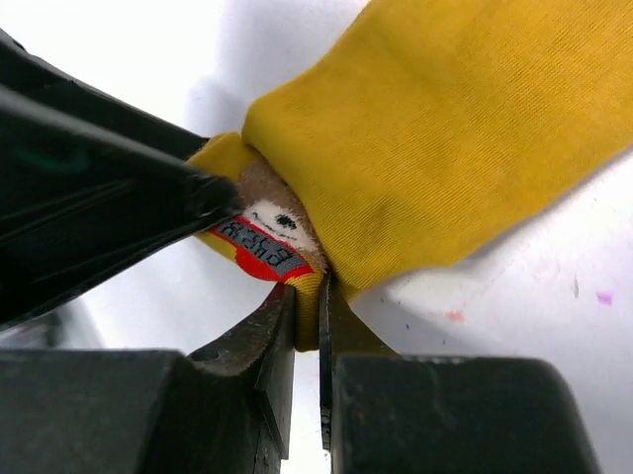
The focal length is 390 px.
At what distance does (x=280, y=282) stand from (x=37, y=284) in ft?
0.242

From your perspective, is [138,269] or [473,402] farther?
[138,269]

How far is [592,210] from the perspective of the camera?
99mm

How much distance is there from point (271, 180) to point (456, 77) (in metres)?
0.072

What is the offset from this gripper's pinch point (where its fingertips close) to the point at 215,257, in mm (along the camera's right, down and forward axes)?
(-52, -7, 54)

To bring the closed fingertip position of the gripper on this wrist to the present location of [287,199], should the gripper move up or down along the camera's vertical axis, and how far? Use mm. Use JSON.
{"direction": "up", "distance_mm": 31}

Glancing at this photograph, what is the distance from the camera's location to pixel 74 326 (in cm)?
34.5

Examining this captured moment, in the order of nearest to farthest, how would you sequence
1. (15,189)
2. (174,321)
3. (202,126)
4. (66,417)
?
1. (66,417)
2. (15,189)
3. (202,126)
4. (174,321)

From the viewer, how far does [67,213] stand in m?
0.114

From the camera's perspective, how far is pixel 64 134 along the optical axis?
0.103 metres

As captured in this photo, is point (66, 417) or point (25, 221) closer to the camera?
point (66, 417)

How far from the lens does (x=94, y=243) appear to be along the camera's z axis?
0.121 meters

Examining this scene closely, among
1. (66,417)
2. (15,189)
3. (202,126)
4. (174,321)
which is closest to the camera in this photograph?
(66,417)

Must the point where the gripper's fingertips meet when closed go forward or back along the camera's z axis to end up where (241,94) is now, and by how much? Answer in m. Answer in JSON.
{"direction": "forward", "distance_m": 0.026}

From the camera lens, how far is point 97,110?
0.492ft

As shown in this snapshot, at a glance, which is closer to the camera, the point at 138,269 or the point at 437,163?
the point at 437,163

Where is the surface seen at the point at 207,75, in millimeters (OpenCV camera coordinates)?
(-57, -78, 189)

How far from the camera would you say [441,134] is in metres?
0.113

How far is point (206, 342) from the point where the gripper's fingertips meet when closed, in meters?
0.101

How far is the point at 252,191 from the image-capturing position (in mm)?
147

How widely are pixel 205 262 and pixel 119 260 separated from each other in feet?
0.280

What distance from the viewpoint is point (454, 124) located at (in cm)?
11.1

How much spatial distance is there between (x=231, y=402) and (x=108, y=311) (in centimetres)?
29.6

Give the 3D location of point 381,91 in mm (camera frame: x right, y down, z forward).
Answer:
(18, -46, 123)

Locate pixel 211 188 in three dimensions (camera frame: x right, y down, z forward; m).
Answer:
(-0.038, -0.016, 0.132)

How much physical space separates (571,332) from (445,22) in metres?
0.093

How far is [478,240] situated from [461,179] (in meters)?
0.018
